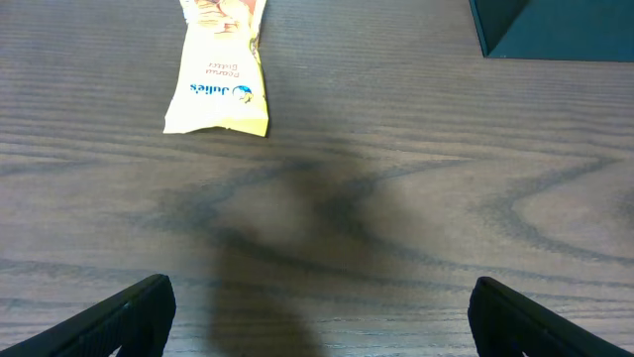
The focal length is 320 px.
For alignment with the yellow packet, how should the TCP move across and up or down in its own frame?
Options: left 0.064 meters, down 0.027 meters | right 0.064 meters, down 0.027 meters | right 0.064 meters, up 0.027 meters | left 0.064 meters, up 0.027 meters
left 0.064 meters, up 0.027 meters
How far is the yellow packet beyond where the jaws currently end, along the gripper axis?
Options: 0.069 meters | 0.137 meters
0.137 meters
